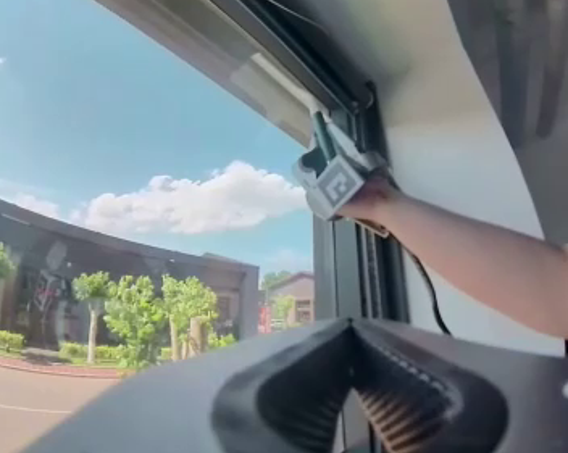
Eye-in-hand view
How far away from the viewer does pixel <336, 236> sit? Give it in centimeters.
45.1 centimeters
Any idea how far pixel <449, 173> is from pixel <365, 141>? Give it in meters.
0.186 meters
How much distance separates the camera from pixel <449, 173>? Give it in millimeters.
379 millimeters
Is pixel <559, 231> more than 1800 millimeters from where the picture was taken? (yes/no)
No
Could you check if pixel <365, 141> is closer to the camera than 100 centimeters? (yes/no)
Yes
